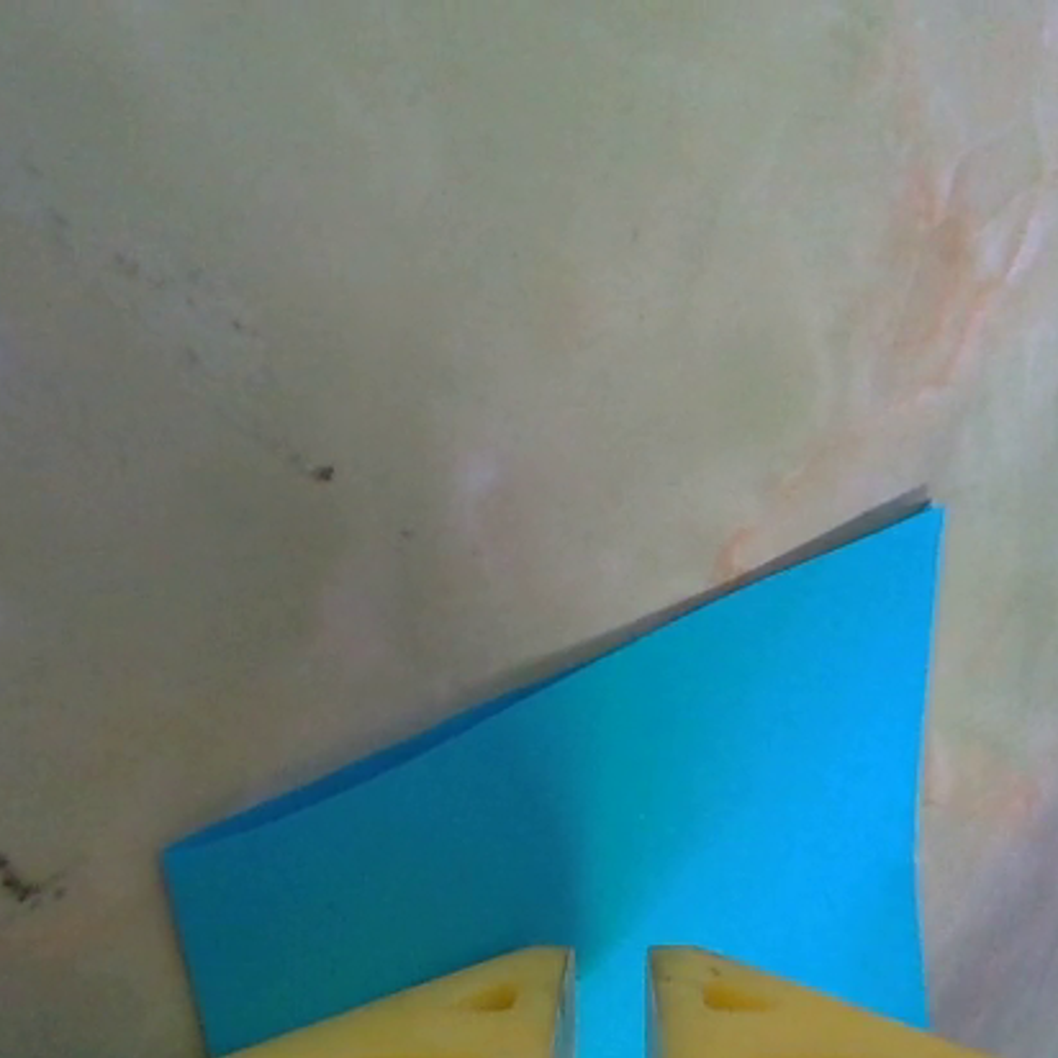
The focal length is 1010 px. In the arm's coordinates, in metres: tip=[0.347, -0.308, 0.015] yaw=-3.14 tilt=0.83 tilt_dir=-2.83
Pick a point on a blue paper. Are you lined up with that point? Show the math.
Blue paper: pixel (707, 784)
Going straight down, the gripper lands at: (588, 920)
Gap right in the image ≈ 0.018 m
Gap up in the image ≈ 0.009 m
Image right, in the arm's axes = (cos(yaw), sin(yaw)) = (cos(-3.14), sin(-3.14)) = (-1.000, -0.002)
Image up, in the arm's axes = (-sin(yaw), cos(yaw)) = (0.002, -1.000)
Move = gap right × image right + gap up × image up = 0.018 × (-1.000, -0.002) + 0.009 × (0.002, -1.000) = (-0.018, -0.009) m
New position = tip + move = (0.347, -0.308) + (-0.018, -0.009) = (0.329, -0.317) m
Length of the move = √((-0.018)² + (-0.009)²) = 0.02012 m
Lined up (within 0.02 m)? 0.02012 ≥ 0.02, so no
